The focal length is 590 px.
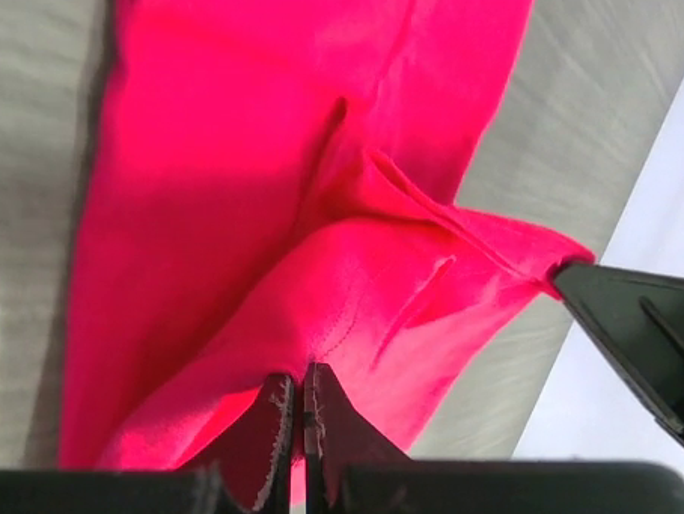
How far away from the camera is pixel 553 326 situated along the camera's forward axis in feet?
2.18

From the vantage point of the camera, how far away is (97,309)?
0.18m

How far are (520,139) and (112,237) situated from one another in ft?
0.97

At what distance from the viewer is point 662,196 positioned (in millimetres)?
709

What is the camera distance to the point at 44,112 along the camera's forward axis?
0.15 metres

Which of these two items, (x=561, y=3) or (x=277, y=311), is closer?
(x=277, y=311)

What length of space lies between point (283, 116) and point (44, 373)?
11.6 cm

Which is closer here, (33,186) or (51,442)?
(33,186)

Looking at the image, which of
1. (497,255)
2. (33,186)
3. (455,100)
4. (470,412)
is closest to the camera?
(33,186)

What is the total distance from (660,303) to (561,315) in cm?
43.5

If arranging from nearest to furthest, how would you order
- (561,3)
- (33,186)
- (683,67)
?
1. (33,186)
2. (561,3)
3. (683,67)

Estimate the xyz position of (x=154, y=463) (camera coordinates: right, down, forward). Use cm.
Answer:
(-5.9, 6.5, 17.9)

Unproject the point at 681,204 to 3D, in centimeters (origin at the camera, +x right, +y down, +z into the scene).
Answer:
(39.1, -6.0, 69.8)

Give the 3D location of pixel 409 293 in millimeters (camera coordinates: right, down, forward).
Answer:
(24, 13, 217)

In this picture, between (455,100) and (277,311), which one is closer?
(277,311)

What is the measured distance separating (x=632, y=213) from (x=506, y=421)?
291 millimetres

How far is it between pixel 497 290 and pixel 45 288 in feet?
0.57

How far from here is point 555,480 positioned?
0.03 meters

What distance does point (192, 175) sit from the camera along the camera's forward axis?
0.619 feet

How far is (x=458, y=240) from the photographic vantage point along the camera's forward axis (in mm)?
236

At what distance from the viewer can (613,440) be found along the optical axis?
0.72 meters

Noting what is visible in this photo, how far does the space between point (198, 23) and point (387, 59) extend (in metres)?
0.09

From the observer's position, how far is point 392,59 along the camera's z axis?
23.9 cm
